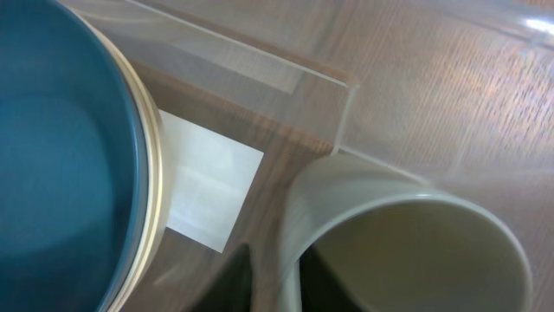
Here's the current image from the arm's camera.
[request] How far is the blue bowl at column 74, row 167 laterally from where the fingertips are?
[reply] 12.3 cm left, more or less.
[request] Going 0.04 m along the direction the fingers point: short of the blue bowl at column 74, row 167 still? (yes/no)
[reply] yes
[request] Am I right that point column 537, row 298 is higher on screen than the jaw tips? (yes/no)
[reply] No.
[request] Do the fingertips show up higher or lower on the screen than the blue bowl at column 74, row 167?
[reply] In the frame, the fingertips appear lower than the blue bowl at column 74, row 167.
